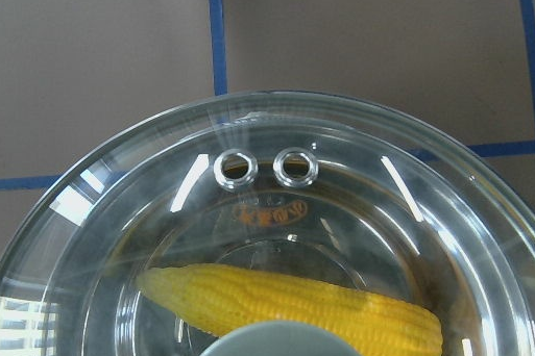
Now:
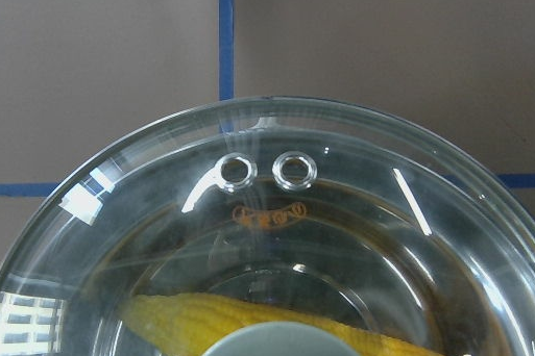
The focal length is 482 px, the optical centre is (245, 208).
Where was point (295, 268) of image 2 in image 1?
[292, 238]
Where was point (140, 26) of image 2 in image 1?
[137, 25]
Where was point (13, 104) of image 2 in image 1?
[25, 104]
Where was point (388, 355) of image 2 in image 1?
[371, 307]
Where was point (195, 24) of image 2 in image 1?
[188, 20]
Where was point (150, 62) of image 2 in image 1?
[149, 59]
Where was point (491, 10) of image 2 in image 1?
out of view
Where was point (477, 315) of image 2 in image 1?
[448, 269]
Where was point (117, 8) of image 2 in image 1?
[115, 9]
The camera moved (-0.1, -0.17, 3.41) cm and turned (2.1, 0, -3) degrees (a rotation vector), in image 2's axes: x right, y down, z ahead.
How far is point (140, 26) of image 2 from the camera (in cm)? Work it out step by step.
Match in image 1: (137, 25)
Lens distortion: small
Corrected for the turn = (137, 25) rotated by (-2.1, 0, 3) degrees = (148, 40)
Parallax in y = 40 - 26 = 14 px
Pixels from centre = 40 - 208 = -168 px
Depth = (focal length * move down - pixels from centre * move ahead) / parallax = (482 * (-0.17) - (-168) * 3.41) / 14 = (-81.94 - (-572.88)) / 14 = 490.94 / 14 = 35.1 cm
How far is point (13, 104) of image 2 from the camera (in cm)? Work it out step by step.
Match in image 1: (25, 104)
Lens distortion: small
Corrected for the turn = (25, 104) rotated by (-2.1, 0, 3) degrees = (32, 111)
Parallax in x = 32 - 13 = 19 px
Pixels from centre = 32 - 245 = -213 px
Depth = (focal length * move right - pixels from centre * move ahead) / parallax = (482 * (-0.1) - (-213) * 3.41) / 19 = (-48.2 - (-726.33)) / 19 = 678.13 / 19 = 35.7 cm
